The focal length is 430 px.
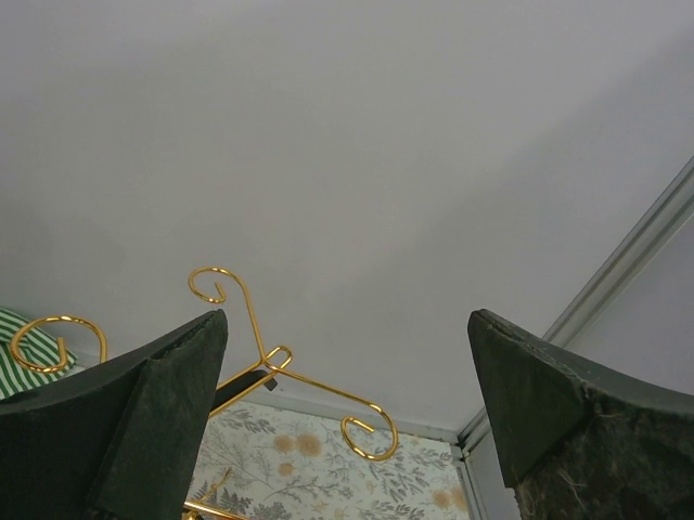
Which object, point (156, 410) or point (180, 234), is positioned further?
point (180, 234)

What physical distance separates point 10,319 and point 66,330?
0.221 feet

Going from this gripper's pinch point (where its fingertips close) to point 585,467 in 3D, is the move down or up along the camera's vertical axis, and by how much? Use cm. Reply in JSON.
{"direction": "down", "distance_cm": 1.8}

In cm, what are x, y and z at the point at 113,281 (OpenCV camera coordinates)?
(-31.8, 2.2, 56.4)

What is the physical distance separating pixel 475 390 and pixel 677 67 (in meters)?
0.535

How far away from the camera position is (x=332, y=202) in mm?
521

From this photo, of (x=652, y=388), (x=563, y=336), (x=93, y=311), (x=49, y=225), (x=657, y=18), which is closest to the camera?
(x=652, y=388)

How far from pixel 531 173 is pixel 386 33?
24.2cm

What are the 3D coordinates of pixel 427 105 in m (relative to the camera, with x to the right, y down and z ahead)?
(0.085, -0.176, 0.466)

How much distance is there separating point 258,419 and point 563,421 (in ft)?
2.039

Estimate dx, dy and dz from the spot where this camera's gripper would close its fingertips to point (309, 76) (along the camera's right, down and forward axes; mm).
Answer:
(-42, -216, 292)

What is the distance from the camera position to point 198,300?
59.1cm

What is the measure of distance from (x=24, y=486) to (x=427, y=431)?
30.32 inches

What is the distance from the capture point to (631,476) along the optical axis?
0.064 meters

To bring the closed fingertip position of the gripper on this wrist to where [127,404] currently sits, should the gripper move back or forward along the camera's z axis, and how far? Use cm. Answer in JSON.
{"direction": "back", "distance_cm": 6.6}

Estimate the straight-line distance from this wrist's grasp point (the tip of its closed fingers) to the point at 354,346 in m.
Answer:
0.519

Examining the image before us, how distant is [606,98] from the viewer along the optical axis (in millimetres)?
475

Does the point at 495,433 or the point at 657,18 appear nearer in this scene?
the point at 495,433

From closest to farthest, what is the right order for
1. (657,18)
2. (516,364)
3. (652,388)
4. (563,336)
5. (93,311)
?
(652,388), (516,364), (657,18), (93,311), (563,336)

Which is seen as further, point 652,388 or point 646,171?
point 646,171

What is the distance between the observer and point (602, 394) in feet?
0.238

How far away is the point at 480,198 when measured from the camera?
53.3 cm

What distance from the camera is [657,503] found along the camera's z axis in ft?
0.205

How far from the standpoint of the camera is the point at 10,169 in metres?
0.472

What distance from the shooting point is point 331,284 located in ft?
1.936

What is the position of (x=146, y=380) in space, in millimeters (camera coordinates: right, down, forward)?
(-44, 25, 91)

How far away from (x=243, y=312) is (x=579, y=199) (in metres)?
0.478
